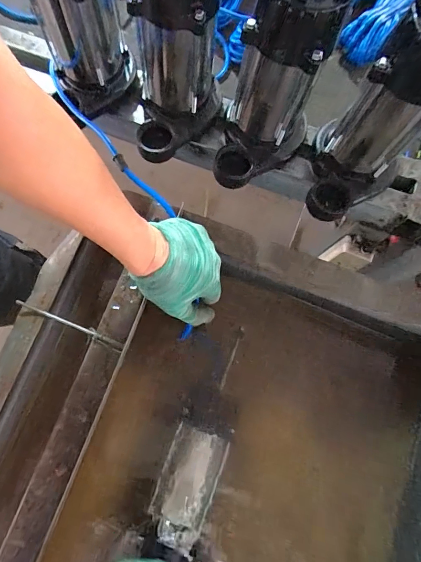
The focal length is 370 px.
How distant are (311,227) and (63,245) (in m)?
0.922

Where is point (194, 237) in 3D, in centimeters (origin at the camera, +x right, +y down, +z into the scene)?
(-2.0, -5.4, 44.2)

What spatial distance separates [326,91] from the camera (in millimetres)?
642

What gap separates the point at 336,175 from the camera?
0.531 meters

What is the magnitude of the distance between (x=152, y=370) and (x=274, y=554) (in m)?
0.323

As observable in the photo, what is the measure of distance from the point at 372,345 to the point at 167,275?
0.375 meters

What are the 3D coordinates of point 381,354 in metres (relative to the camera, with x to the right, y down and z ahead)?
(0.267, 0.113, 0.605)

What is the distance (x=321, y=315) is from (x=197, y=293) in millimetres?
263

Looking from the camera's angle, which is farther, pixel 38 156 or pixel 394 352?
pixel 394 352

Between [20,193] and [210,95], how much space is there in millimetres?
359

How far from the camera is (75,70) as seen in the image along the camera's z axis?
1.665 ft

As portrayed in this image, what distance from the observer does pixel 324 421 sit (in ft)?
1.980

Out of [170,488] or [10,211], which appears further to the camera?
[10,211]

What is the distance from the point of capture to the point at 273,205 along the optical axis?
1190 millimetres

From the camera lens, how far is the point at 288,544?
1.882 ft

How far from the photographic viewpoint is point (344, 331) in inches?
23.92

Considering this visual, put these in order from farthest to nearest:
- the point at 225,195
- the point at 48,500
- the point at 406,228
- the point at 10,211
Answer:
the point at 10,211 → the point at 225,195 → the point at 406,228 → the point at 48,500

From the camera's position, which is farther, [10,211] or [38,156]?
[10,211]

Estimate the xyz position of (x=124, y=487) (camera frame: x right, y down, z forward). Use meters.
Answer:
(-0.120, 0.283, 0.514)

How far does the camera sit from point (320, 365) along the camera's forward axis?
0.617 metres

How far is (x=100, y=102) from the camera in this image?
21.29 inches

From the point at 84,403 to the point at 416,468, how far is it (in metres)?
0.485

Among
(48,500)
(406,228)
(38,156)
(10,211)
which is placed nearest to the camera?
(38,156)
